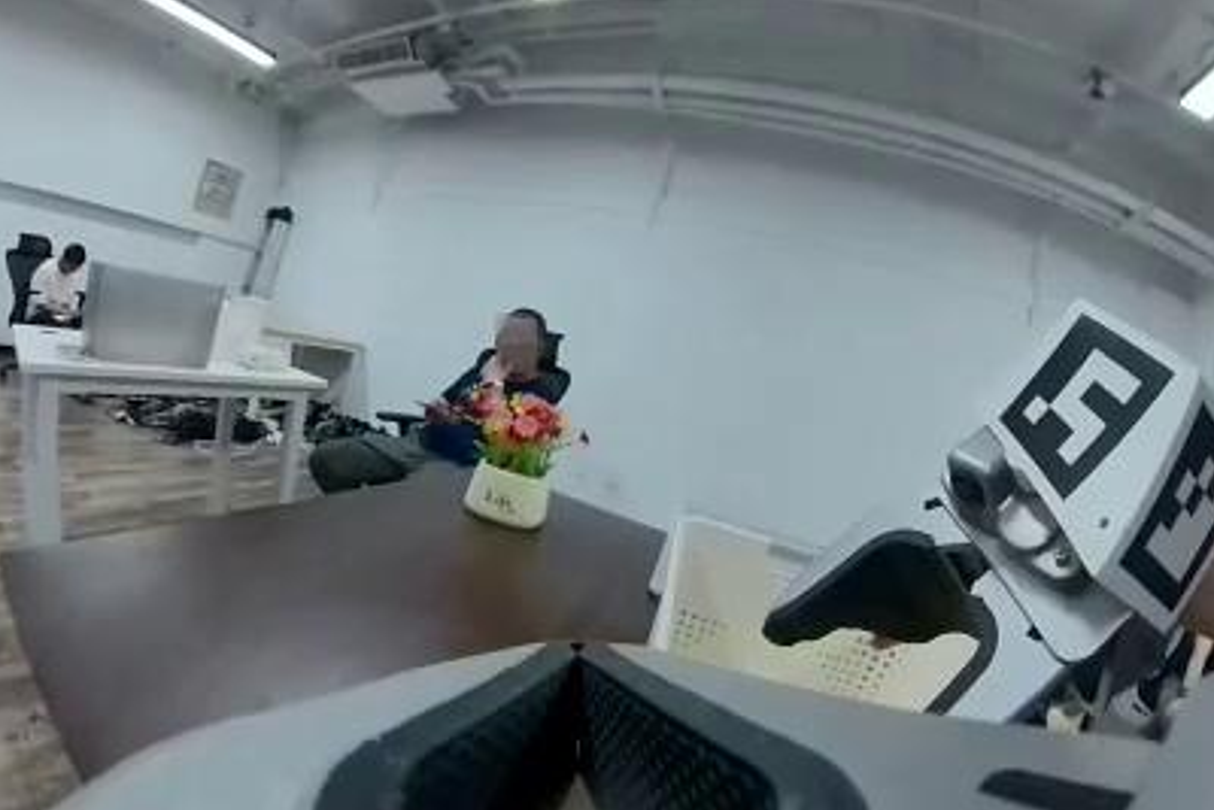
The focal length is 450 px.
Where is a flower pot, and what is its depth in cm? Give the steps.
Pixel: (499, 499)
Opposite edges: (468, 485), (543, 508)
Size in the image = sqrt((543 - 468)**2 + (508 - 485)**2) = 78 px
True size ~ 11.5 cm
Distance from the camera = focal length * true size / size in the image = 450 * 11.5 / 78 = 66.3 cm
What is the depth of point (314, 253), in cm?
409.9
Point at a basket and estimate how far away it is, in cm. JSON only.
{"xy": [723, 577], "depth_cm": 40.1}
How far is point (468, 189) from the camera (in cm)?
341.0
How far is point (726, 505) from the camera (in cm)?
268.9
